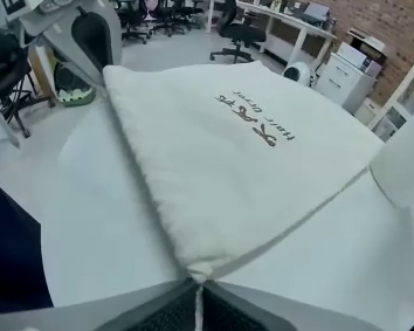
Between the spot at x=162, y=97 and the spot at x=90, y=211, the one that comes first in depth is the spot at x=90, y=211.
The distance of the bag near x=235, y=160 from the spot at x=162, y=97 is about 11.2 centimetres.
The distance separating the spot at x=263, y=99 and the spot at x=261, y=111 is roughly 3.2 centimetres.
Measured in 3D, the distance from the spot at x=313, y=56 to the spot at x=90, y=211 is 298.5 centimetres.
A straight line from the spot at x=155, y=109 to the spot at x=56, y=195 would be 12.5 centimetres long.
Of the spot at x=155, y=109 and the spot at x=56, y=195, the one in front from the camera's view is the spot at x=56, y=195.
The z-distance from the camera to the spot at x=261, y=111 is 20.8 centimetres.
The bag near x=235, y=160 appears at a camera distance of 15.5 centimetres.
